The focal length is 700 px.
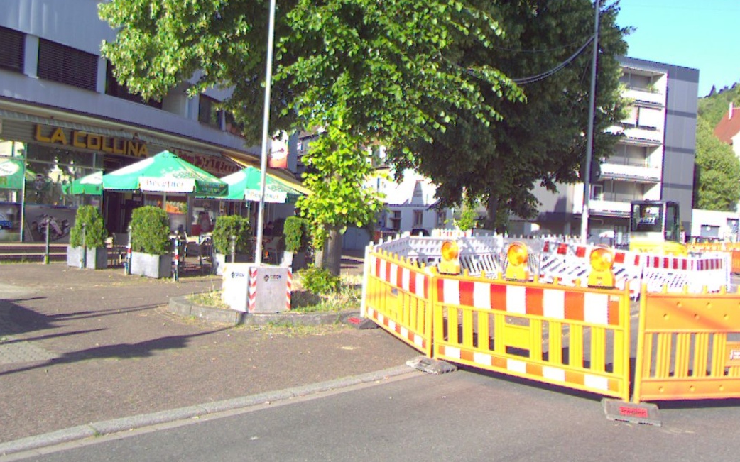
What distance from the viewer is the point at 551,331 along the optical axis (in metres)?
11.2

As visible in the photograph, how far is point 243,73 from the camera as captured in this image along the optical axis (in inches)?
559

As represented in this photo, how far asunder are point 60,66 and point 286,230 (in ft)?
24.8

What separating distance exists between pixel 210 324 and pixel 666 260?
492 inches

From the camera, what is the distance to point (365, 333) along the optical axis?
9457mm

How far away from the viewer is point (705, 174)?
74.1 m

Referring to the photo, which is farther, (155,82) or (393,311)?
(155,82)

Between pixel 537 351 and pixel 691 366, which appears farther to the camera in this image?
pixel 537 351

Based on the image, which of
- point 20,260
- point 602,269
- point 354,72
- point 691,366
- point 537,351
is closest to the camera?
point 691,366

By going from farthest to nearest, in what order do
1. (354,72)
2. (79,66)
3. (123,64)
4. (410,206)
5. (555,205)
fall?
(410,206), (555,205), (79,66), (354,72), (123,64)

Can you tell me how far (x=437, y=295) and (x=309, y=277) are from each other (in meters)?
3.71

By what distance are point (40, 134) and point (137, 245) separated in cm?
511

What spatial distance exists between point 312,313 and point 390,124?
3153 millimetres

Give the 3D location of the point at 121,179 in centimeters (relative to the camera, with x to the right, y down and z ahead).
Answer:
(-579, -116, 1562)

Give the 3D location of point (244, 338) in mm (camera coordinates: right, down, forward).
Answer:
(-1573, 1290, 8614)

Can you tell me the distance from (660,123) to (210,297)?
184 ft

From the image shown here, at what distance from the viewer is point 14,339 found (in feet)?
24.0

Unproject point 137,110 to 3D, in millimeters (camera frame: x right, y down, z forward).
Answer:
(-7178, -3608, 20796)

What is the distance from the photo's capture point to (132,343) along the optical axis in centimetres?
762

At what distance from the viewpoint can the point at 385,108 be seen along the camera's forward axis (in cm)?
1135

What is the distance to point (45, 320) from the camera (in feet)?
27.9

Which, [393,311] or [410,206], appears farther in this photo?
[410,206]

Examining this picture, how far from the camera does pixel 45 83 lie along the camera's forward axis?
57.0 ft
